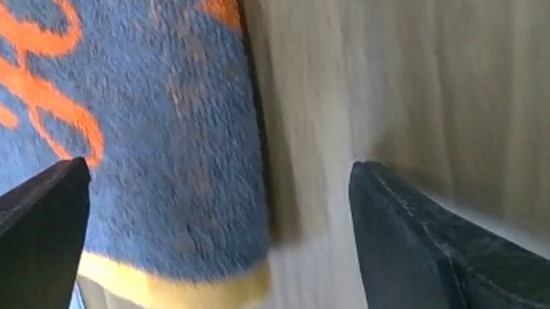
the towel near (31,10) side relative to gripper (left/right): left
the towel near (31,10) along-axis offset from fingertips (m): 0.05
